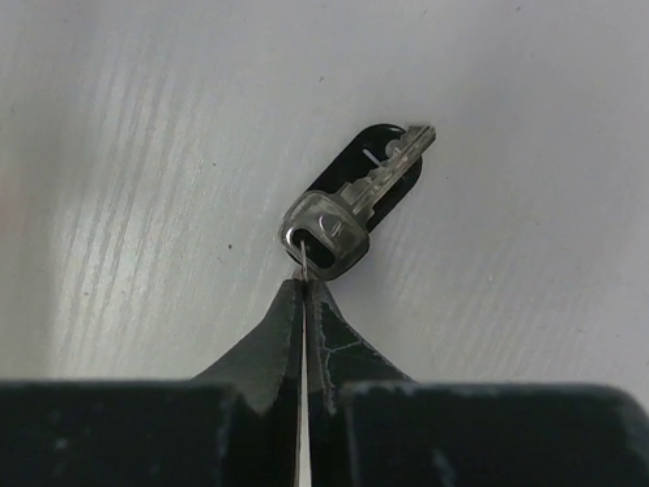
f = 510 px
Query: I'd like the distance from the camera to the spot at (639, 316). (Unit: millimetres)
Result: about 159mm
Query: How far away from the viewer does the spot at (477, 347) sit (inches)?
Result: about 6.2in
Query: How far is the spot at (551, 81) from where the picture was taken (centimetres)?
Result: about 14.4cm
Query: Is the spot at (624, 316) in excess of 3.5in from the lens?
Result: yep
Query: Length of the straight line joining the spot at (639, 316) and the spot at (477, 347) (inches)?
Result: about 2.0in
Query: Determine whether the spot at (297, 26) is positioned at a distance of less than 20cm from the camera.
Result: yep
